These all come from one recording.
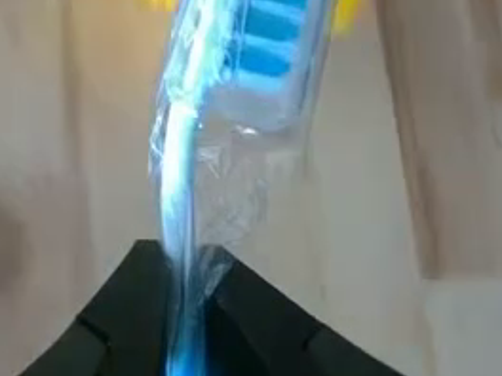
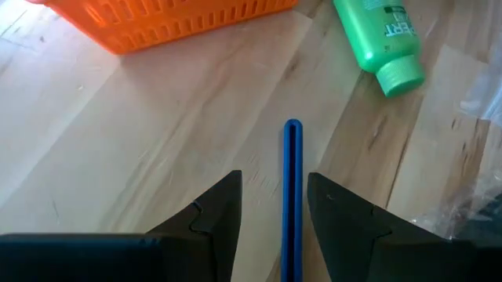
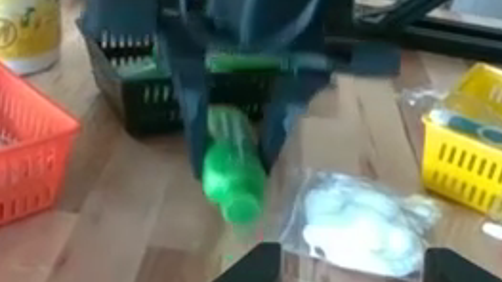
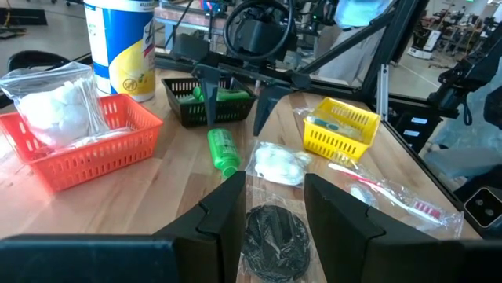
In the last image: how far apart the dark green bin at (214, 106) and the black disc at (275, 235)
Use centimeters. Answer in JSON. {"answer_cm": 17.5}
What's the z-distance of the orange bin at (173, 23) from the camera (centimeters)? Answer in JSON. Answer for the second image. {"answer_cm": 13.9}
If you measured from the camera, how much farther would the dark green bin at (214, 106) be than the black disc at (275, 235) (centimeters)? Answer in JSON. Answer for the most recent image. {"answer_cm": 5.1}
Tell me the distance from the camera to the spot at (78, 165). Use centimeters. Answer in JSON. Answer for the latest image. {"answer_cm": 28.2}
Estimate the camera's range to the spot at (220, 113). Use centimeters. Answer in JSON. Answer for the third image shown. {"answer_cm": 41.7}
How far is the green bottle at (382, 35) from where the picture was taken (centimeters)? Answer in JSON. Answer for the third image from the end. {"answer_cm": 14.5}
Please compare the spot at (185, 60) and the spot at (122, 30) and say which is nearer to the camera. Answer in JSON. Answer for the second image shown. {"answer": "spot at (122, 30)"}
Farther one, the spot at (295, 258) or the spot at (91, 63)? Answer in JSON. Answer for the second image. {"answer": "spot at (91, 63)"}
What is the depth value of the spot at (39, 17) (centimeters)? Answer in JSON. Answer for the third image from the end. {"answer_cm": 15.8}
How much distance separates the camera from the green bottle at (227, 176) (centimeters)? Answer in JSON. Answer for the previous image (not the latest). {"answer_cm": 35.8}
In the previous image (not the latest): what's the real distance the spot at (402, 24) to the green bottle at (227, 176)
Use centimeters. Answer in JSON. {"answer_cm": 41.0}
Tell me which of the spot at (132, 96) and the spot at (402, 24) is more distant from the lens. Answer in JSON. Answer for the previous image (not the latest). {"answer": "spot at (402, 24)"}
